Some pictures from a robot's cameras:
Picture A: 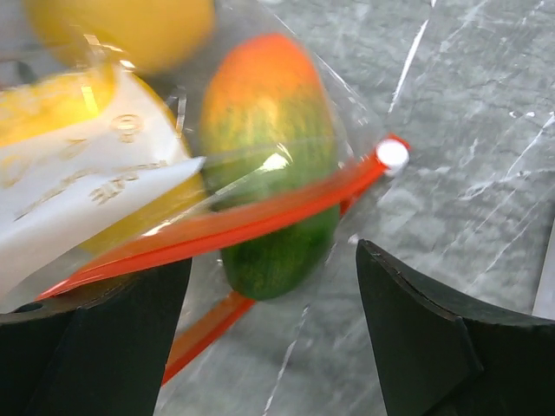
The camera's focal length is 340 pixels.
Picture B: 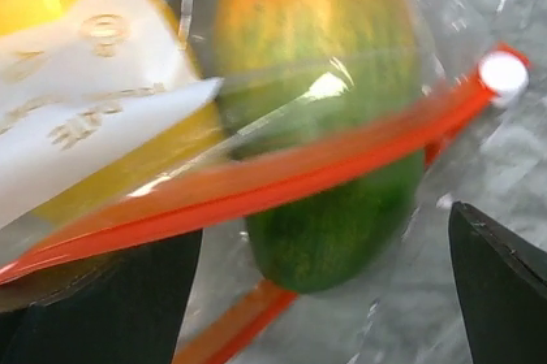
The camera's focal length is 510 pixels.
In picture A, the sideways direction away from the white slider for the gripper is left.
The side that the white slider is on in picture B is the right.
